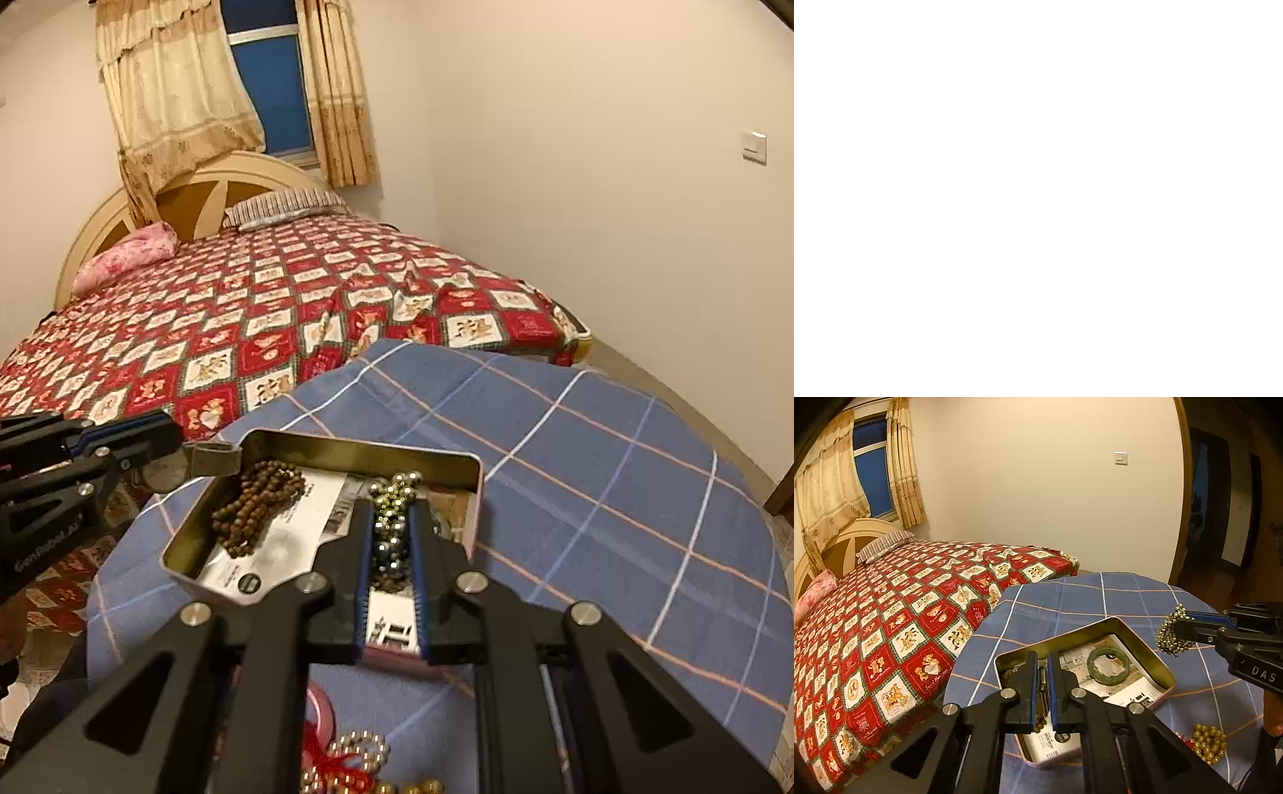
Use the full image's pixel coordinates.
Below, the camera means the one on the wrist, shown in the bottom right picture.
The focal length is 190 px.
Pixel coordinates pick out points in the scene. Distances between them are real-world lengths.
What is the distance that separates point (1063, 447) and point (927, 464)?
1644 mm

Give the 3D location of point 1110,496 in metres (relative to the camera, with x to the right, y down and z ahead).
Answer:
(0.493, -0.777, 1.090)

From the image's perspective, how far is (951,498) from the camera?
6.084 feet

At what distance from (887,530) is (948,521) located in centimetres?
86.0

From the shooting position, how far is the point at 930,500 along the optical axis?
5.574 ft

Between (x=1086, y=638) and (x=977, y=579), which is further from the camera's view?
(x=977, y=579)

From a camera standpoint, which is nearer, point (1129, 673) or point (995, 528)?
point (1129, 673)

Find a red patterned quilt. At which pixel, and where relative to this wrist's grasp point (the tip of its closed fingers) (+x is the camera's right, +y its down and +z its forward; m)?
(885, 641), offset (-0.357, 0.044, 0.188)

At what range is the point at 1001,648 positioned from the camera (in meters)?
0.30

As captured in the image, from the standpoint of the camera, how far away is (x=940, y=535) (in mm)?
2016

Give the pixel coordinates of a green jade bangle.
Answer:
(1109, 666)

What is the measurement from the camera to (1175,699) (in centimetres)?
19.4

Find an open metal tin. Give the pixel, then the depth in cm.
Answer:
(1159,673), 20.9 cm

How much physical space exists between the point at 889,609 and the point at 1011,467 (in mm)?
1520

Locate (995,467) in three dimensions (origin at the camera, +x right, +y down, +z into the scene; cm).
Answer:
(-42.1, -130.3, 136.7)

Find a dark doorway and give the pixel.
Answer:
(1222, 503)

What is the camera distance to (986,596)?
1.430ft

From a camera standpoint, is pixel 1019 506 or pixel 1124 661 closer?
pixel 1124 661

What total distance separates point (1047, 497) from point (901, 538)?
1370 mm

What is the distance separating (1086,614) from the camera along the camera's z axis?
0.36m

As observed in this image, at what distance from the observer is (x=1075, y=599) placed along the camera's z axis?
0.40 m

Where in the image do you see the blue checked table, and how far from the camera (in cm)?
(1099, 595), 40.3 cm
